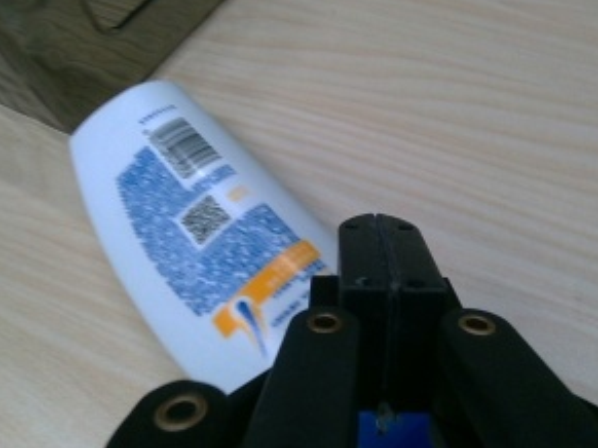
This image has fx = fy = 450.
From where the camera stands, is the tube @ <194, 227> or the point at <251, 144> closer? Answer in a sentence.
From the camera's viewpoint, the closer of the tube @ <194, 227> and the point at <251, 144> is the tube @ <194, 227>.
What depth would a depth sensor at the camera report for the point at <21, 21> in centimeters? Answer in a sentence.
The camera sees the point at <21, 21> at a depth of 16.0 centimetres.
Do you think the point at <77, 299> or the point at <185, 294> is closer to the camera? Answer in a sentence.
Of the point at <77, 299> and the point at <185, 294>, the one in front from the camera's view is the point at <185, 294>.
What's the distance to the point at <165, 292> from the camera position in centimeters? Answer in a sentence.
The distance between the lens and the point at <165, 292> is 13.5 centimetres.
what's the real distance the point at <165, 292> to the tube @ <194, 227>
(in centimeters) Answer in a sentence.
The real-world distance between the point at <165, 292> and the tube @ <194, 227> is approximately 2.1 centimetres.
